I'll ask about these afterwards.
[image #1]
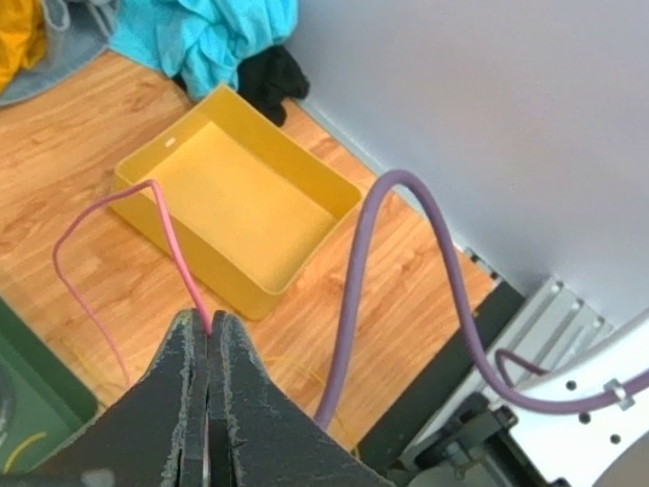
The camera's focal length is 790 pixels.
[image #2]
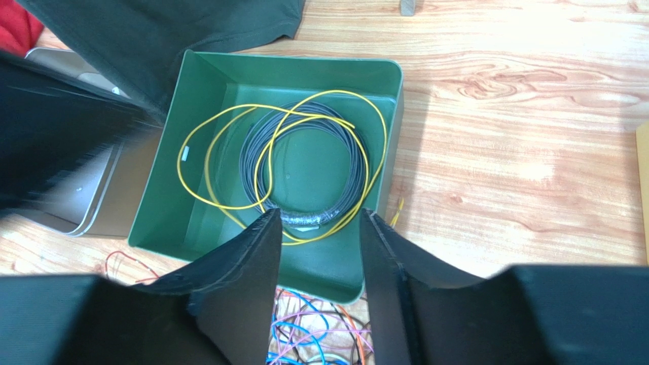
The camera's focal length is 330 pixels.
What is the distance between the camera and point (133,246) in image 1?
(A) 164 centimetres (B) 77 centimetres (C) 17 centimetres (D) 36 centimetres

B

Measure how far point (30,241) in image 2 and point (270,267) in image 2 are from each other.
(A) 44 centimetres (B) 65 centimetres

A

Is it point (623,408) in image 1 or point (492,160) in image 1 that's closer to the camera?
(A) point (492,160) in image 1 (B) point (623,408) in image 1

B

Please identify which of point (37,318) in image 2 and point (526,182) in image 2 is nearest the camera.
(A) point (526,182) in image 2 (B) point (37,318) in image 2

B

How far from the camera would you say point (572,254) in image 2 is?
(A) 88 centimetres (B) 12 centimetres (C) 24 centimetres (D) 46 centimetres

C

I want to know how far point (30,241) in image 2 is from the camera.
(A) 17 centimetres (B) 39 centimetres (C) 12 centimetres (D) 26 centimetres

B

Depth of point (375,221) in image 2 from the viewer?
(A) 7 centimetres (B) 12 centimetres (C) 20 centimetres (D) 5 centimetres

B

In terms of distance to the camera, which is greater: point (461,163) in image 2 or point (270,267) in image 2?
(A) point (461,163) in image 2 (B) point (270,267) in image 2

A

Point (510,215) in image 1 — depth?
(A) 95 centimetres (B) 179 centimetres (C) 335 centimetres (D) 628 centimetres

A

